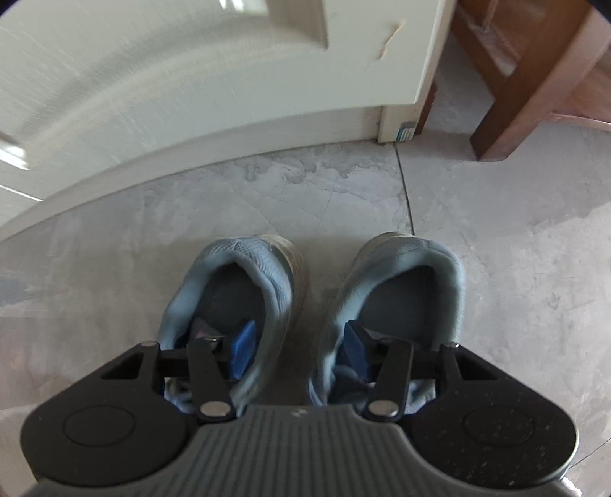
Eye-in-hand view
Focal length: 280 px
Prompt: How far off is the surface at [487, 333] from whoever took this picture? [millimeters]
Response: 248 mm.

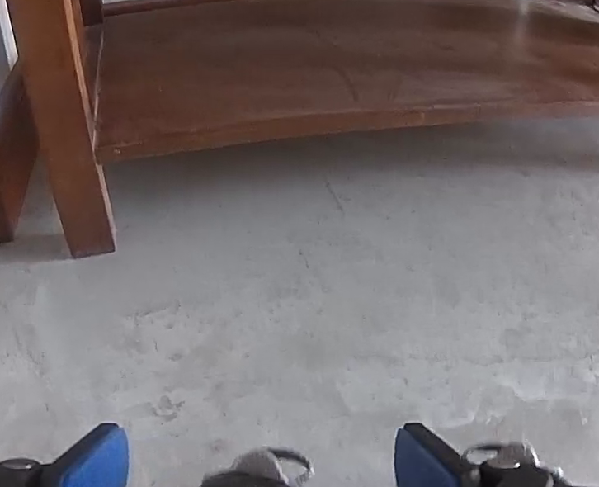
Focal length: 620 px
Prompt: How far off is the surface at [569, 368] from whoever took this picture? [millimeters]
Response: 408 mm.

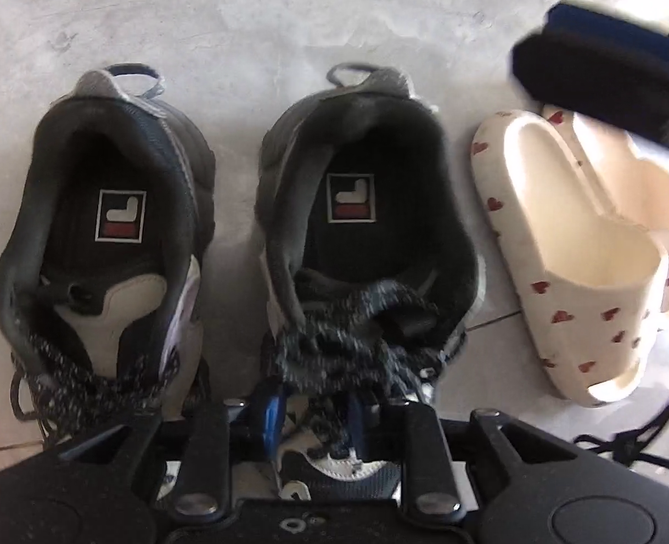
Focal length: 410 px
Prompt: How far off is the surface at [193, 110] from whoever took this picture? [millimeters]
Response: 204 mm.

